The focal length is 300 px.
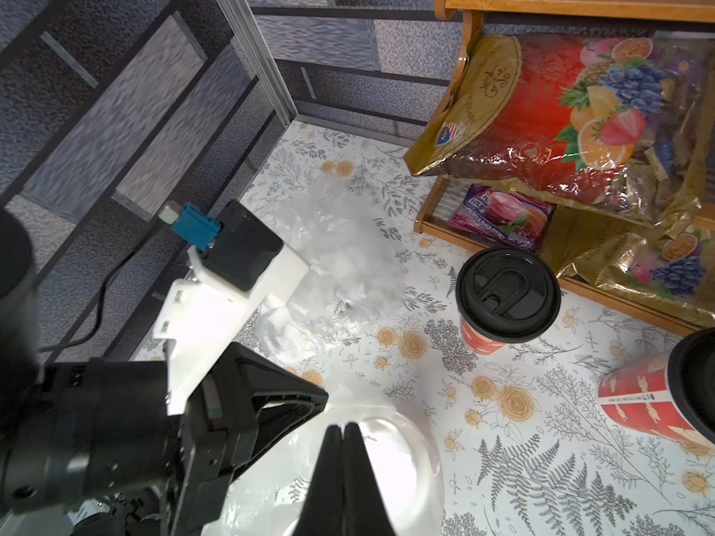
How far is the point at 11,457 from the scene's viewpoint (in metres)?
0.105

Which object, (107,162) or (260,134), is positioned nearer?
(107,162)

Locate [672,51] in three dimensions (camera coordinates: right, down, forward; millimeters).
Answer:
(304, -196, 312)

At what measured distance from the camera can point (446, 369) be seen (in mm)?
439

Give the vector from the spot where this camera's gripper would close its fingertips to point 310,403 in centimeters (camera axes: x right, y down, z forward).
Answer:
(-2.7, 3.5, 10.9)

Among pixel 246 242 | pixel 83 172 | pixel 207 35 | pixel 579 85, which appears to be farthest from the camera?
pixel 207 35

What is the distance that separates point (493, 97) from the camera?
329 mm

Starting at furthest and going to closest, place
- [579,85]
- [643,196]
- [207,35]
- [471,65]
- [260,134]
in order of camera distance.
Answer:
[260,134]
[207,35]
[471,65]
[579,85]
[643,196]

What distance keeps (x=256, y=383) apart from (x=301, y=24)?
0.608 m

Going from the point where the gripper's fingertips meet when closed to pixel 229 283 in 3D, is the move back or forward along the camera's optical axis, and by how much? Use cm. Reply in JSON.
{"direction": "forward", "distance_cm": 4.7}

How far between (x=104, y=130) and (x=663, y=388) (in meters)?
0.741

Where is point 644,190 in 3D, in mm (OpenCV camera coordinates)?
(253, -64, 284)

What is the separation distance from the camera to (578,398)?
394 millimetres

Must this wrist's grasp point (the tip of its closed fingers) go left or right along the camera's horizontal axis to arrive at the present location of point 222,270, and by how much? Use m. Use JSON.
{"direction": "left", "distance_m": 0.059}

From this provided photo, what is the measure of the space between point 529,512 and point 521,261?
0.285m

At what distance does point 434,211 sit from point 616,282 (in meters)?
0.255

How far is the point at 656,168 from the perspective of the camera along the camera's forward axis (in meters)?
0.285

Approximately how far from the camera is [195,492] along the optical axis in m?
0.137

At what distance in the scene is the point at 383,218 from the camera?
55.8cm

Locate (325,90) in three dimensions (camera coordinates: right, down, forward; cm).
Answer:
(-7.1, -35.9, 65.0)

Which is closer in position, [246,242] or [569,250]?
[246,242]

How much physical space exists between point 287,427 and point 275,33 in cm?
67.0

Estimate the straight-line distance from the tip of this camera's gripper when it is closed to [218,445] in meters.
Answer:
0.078

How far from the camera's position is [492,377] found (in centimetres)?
42.2

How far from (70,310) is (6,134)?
0.876 feet

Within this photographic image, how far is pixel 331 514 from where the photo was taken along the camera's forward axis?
6.3 cm

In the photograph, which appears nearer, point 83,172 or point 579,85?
point 579,85
